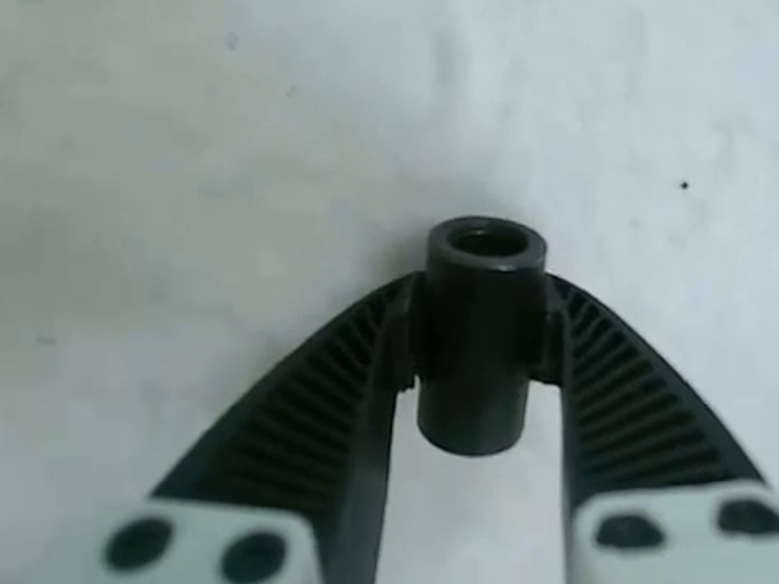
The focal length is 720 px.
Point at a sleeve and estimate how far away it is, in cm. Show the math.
Pixel: (477, 361)
Edges: (478, 457), (492, 218)
Span in the image = √((492 − 478)² + (457 − 218)²) = 239 px
Actual span ≈ 4.1 cm
Depth = focal length × actual span / span in the image = 720 × 4.1 / 239 = 12.4 cm
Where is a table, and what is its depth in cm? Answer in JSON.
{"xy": [738, 7], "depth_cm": 13.0}
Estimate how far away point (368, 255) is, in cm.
13.6
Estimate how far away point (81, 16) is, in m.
0.121
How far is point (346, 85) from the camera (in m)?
0.128
